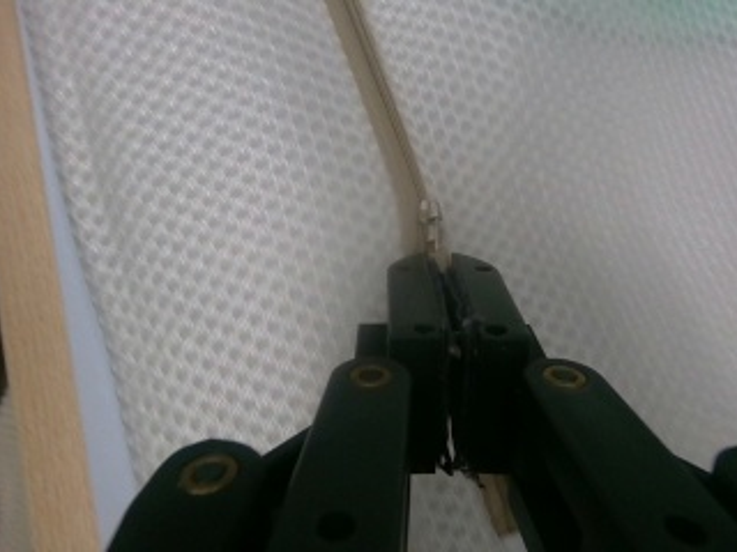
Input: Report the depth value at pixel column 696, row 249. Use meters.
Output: Around 0.137 m.
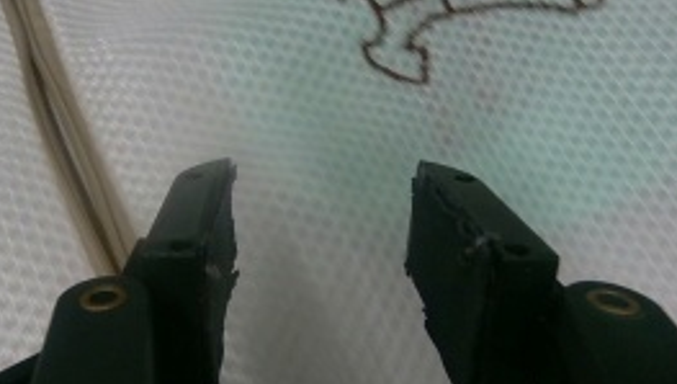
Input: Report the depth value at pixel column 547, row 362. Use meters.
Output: Around 0.073 m.
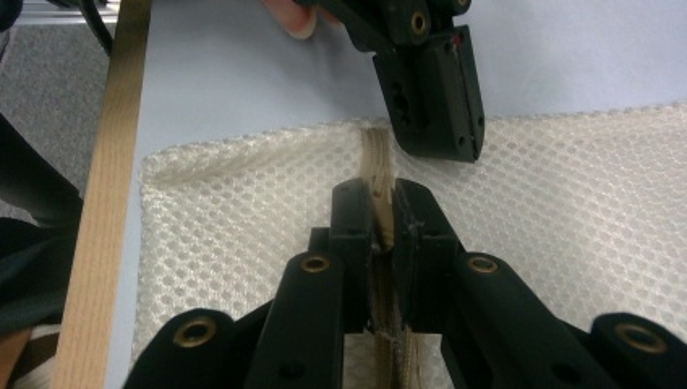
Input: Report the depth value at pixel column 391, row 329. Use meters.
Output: Around 0.082 m.
